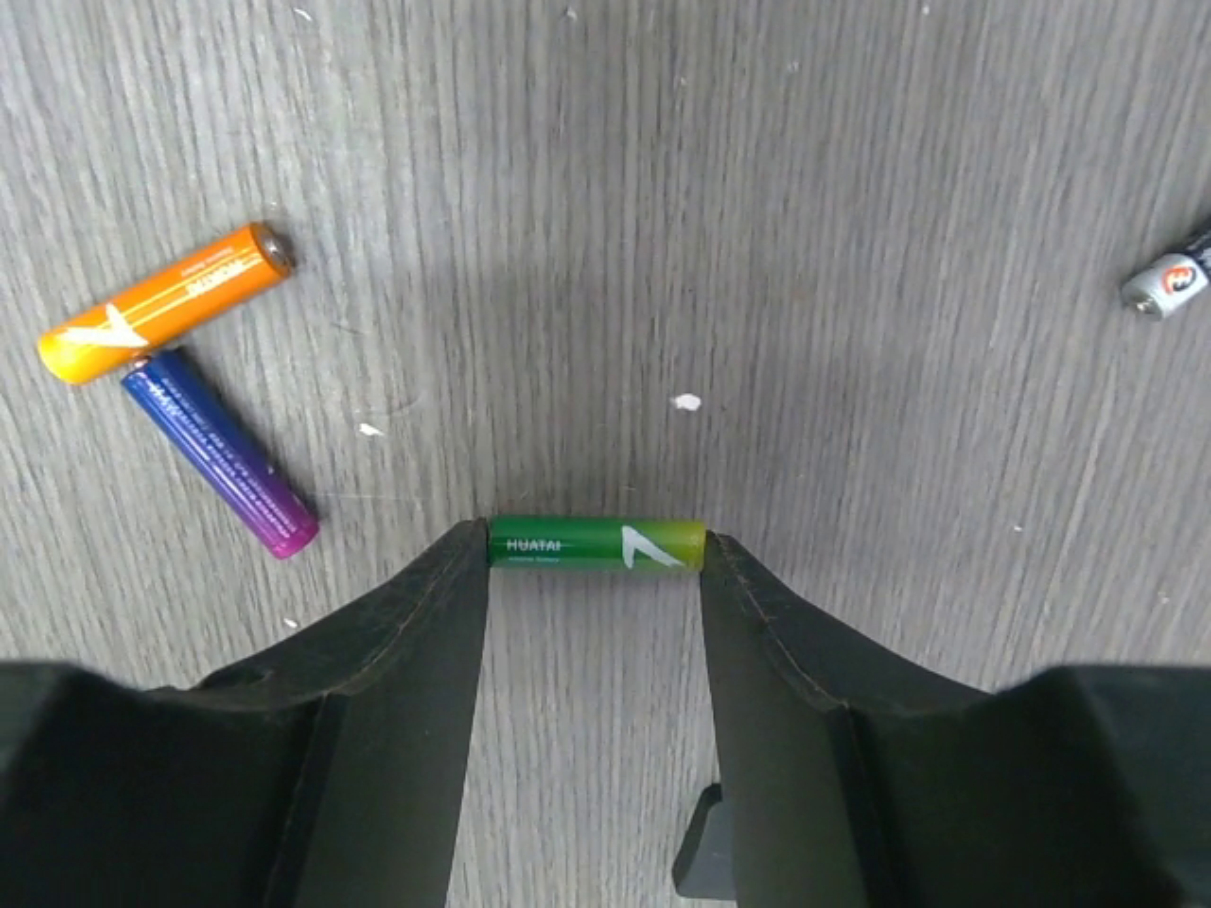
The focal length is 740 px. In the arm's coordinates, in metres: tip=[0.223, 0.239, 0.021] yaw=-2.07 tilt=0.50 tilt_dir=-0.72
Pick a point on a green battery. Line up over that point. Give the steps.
Green battery: at (598, 543)
Where the gripper would land: (594, 542)
Error right in the image ~ 0.000 m
Error up in the image ~ 0.002 m
Image right, in the arm's axes = (cos(yaw), sin(yaw)) = (cos(-2.07), sin(-2.07)) = (-0.479, -0.878)
Image up, in the arm's axes = (-sin(yaw), cos(yaw)) = (0.878, -0.479)
Move = error right * image right + error up * image up = 0.000 * (-0.479, -0.878) + 0.002 * (0.878, -0.479) = (0.002, -0.001) m
Goal = tip + move = (0.223, 0.239) + (0.002, -0.001) = (0.225, 0.238) m
Length of the move = sqrt(0.002**2 + (-0.001)**2) = 0.002 m
Lined up already (within 0.02 m)? 0.002 < 0.02, so yes
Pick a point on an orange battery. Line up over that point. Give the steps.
Orange battery: at (246, 263)
Where the gripper would land: (594, 542)
Error right in the image ~ -0.057 m
Error up in the image ~ 0.057 m
Image right, in the arm's axes = (cos(yaw), sin(yaw)) = (cos(-2.07), sin(-2.07)) = (-0.479, -0.878)
Image up, in the arm's axes = (-sin(yaw), cos(yaw)) = (0.878, -0.479)
Move = error right * image right + error up * image up = -0.057 * (-0.479, -0.878) + 0.057 * (0.878, -0.479) = (0.077, 0.023) m
Goal = tip + move = (0.223, 0.239) + (0.077, 0.023) = (0.300, 0.262) m
Length of the move = sqrt(0.077**2 + 0.023**2) = 0.080 m
Lined up already (within 0.02 m)? 0.080 >= 0.02, so no
